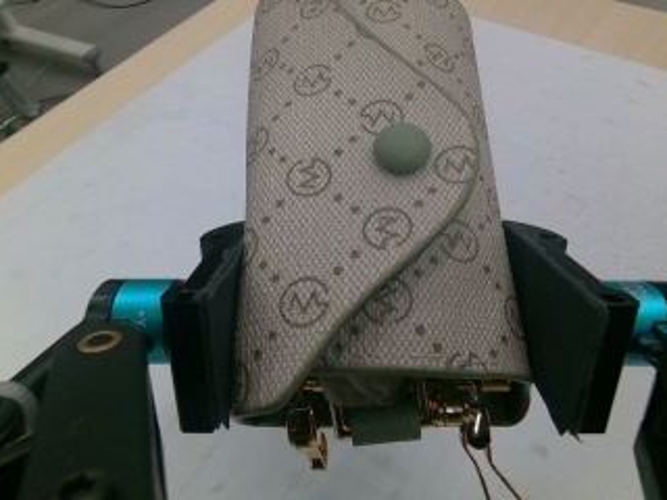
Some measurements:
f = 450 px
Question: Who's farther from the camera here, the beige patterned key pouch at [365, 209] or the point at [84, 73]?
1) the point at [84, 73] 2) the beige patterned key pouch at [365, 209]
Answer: 1

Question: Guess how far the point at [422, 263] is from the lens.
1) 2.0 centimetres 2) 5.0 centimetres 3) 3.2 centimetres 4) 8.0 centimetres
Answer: 4

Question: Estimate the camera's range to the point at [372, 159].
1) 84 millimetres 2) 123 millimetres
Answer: 1

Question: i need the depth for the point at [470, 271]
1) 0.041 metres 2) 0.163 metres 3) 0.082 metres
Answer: 3

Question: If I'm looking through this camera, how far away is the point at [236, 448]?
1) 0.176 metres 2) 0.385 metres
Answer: 1

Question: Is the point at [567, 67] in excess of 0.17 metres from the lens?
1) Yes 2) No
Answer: 1

